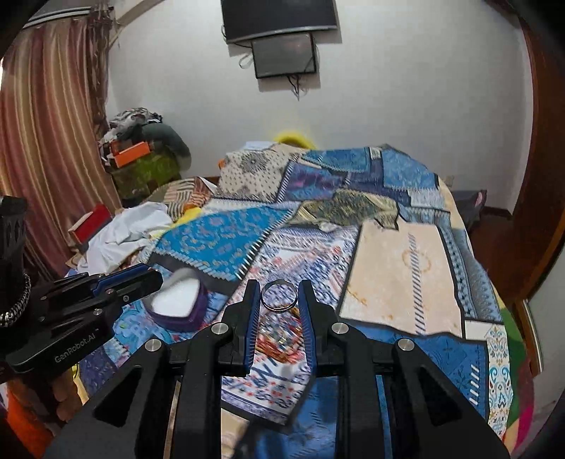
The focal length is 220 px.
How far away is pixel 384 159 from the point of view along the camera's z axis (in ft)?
2.279

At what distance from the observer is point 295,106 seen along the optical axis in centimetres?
128.4

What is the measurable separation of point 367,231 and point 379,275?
91 millimetres

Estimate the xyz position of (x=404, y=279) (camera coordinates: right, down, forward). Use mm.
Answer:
(183, 64, 265)

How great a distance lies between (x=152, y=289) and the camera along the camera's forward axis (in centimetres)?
15.6

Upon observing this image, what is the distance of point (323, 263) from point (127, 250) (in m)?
0.716

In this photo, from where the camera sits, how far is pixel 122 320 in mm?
278

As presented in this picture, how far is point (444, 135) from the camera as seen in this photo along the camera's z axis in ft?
3.515

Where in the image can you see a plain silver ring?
[279, 295]

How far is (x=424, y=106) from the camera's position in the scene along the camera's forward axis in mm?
1011

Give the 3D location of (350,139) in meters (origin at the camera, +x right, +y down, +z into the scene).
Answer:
(0.515, -0.643, 1.333)

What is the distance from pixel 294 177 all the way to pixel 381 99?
1.011 metres

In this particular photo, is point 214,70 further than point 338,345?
Yes

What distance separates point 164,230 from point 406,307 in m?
0.816

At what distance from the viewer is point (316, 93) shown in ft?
3.918

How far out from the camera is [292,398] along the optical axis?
0.140 meters

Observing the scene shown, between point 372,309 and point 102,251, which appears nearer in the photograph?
point 372,309

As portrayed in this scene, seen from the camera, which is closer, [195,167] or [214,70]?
[214,70]
